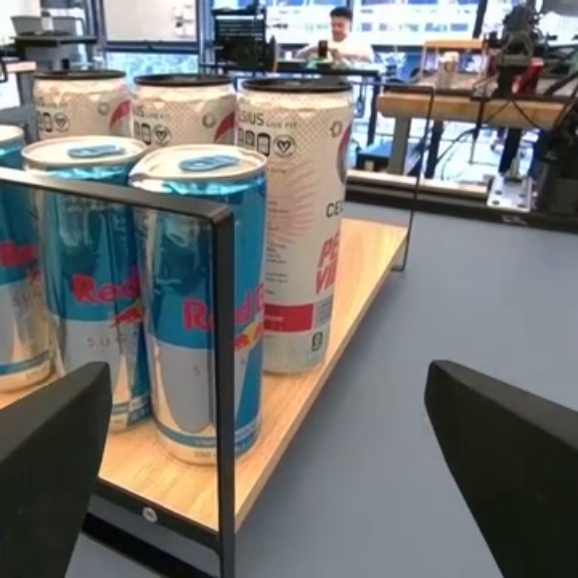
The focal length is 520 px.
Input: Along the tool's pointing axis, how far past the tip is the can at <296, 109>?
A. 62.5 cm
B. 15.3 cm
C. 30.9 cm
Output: B. 15.3 cm
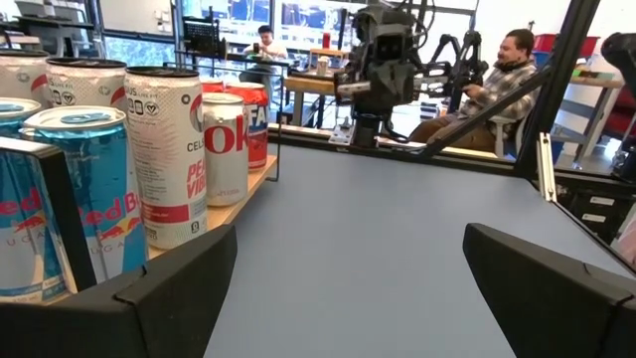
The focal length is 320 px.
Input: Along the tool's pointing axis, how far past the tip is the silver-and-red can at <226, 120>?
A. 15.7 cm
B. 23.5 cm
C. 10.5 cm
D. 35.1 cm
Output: B. 23.5 cm
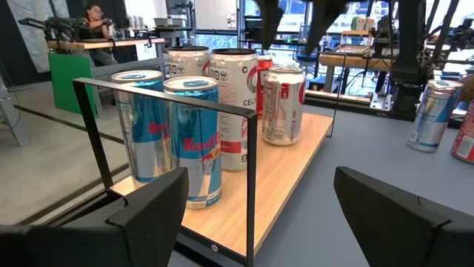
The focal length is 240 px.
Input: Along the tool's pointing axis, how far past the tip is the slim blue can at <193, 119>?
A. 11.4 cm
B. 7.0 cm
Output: A. 11.4 cm
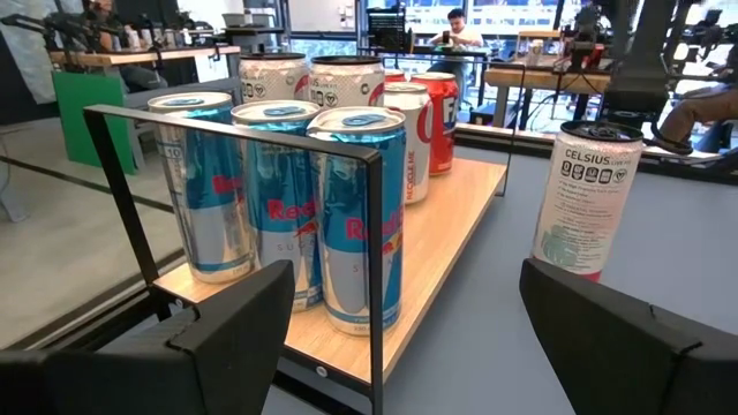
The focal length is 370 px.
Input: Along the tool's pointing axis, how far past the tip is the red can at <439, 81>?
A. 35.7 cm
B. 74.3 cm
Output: A. 35.7 cm
